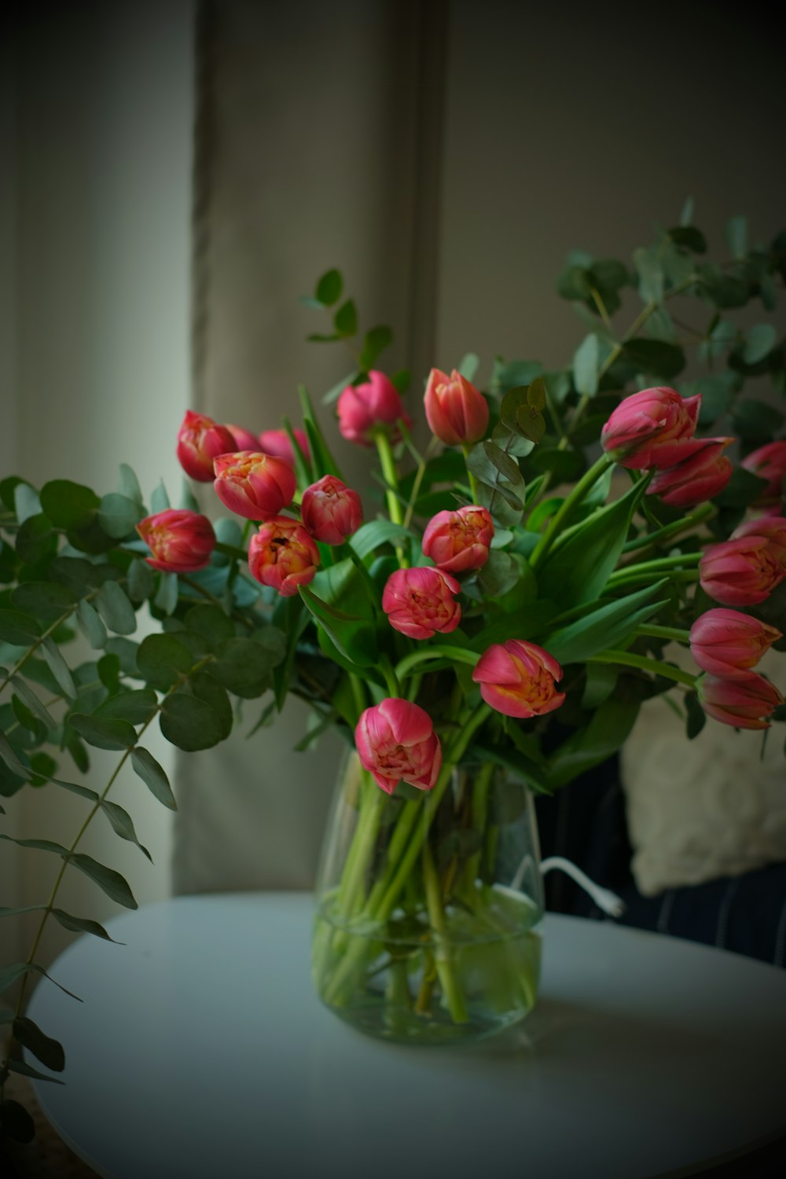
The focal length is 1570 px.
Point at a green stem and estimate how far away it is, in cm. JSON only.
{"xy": [429, 815], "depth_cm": 103.8}
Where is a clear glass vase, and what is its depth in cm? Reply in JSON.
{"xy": [430, 907], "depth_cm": 104.2}
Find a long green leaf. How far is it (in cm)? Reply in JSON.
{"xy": [589, 552], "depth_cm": 95.7}
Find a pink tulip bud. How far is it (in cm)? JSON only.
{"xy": [398, 745], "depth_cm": 87.2}
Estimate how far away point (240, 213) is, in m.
1.42
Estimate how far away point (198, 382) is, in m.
1.42
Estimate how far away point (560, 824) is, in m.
1.75
